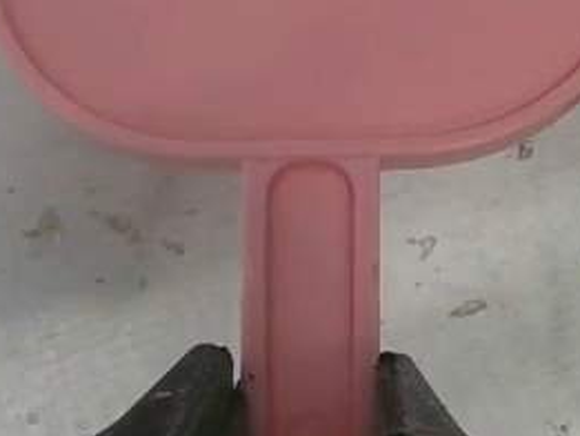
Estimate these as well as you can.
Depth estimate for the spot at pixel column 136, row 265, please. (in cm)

The camera is 22.4 centimetres from the spot at pixel column 136, row 265.

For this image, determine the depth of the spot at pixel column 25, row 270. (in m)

The spot at pixel column 25, row 270 sits about 0.216 metres away.

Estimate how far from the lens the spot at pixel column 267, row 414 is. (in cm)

Close to 15.1 centimetres.

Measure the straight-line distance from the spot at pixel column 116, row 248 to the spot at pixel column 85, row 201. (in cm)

About 1.3 centimetres.

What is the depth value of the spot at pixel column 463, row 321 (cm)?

Somewhere near 26.0 centimetres.

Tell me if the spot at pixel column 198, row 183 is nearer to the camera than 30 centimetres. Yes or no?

yes

